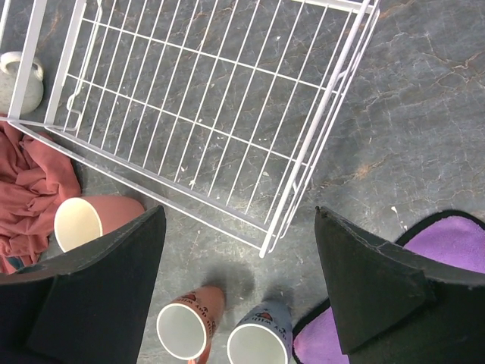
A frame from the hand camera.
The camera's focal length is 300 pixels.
Looking at the gripper, is the purple cloth seen at [452, 242] off to its left or its right? Answer in JSON.
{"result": "right"}
Which way is the light blue mug seen at [261, 337] from the fingertips, left or right, and how far in meters? Answer in JSON. Positive means right.
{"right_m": 0.023}
What is the remaining forward travel for the fingers to reach the purple cloth seen at [452, 242] in meters? Answer in JSON.
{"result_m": 0.069}
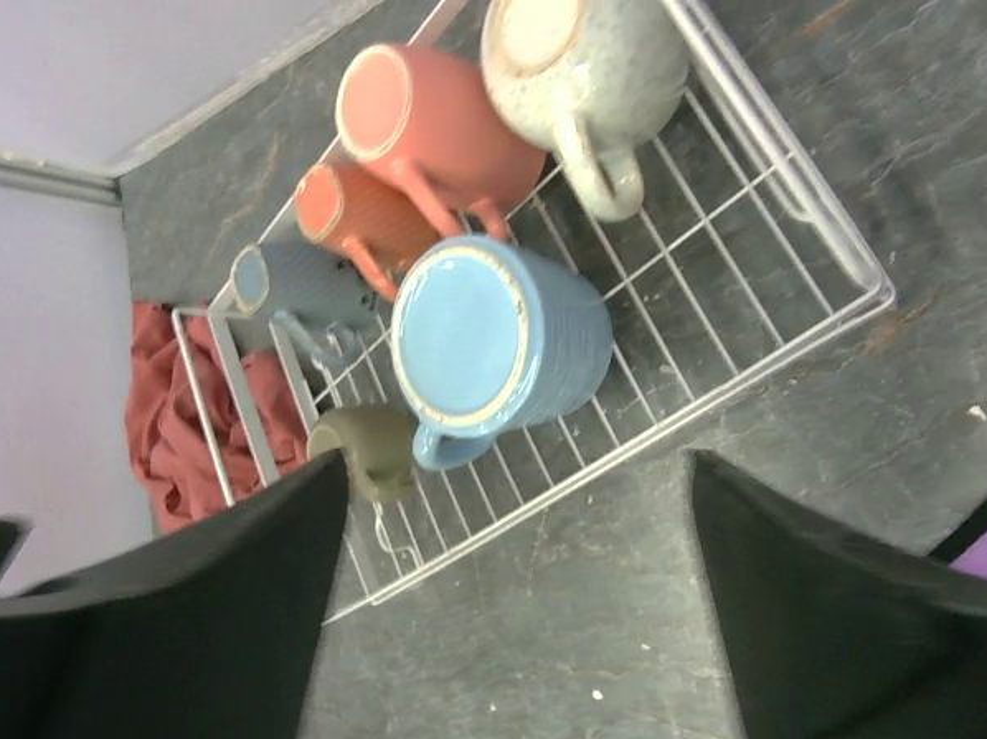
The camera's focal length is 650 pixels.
Looking at the gripper, is the handle seen at [608, 180] off to its left or its right? Answer in JSON.
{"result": "right"}
Which way is the mug seen at [500, 337] from the fingertips, left or right, and how far in meters? Answer in JSON. Use signs: + is right.
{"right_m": -0.009}
What is the remaining forward travel for the fingers to reach the mug seen at [500, 337] in meters? Answer in JSON.
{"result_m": 0.135}
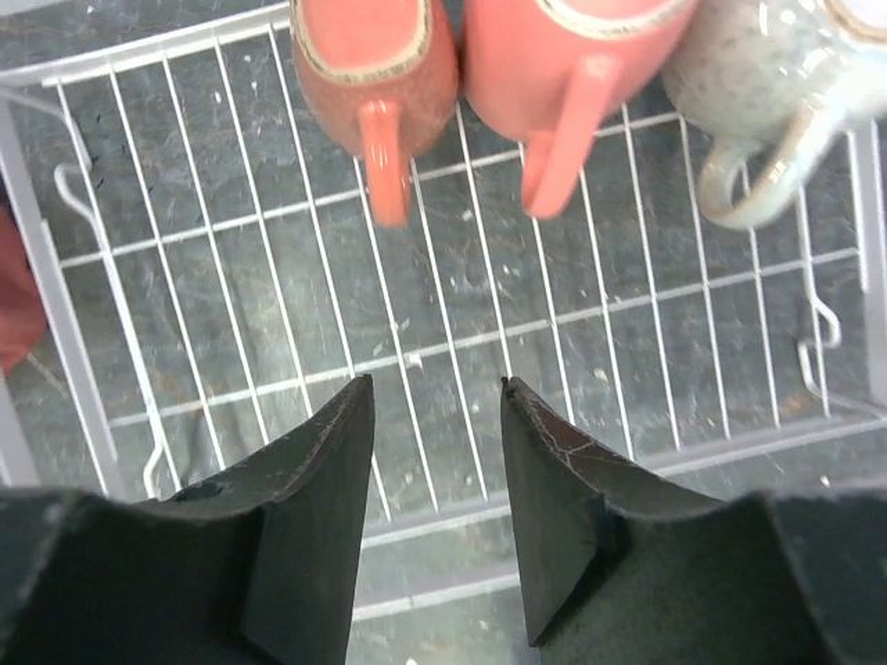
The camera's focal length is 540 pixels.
Looking at the gripper, is the handle seen at [556, 155] off to its left or its right? Answer in JSON.
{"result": "right"}
Which way is the cup seen at [783, 75] from the fingertips, left or right, and how far in meters? Answer in JSON. Positive means right.
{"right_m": 0.126}
What is the remaining forward travel for the fingers to reach the handle seen at [556, 155] in meters? Answer in JSON.
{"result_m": 0.089}
